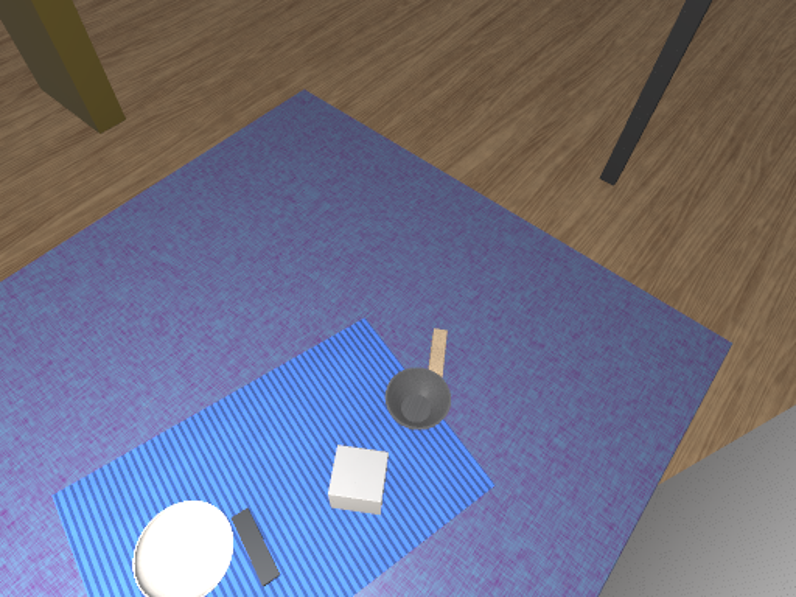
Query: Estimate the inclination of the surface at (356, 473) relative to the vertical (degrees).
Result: 90 deg.
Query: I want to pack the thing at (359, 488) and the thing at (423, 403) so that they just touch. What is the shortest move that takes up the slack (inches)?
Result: 1.9 in.
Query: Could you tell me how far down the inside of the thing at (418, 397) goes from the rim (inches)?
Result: 1.6 in.
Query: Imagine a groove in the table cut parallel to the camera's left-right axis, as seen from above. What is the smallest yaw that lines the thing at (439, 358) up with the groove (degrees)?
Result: 82 deg.
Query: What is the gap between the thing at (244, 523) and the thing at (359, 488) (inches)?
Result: 3.6 in.
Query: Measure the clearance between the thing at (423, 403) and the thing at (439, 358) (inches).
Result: 0.4 in.
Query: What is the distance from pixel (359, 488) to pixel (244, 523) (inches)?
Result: 6.4 in.
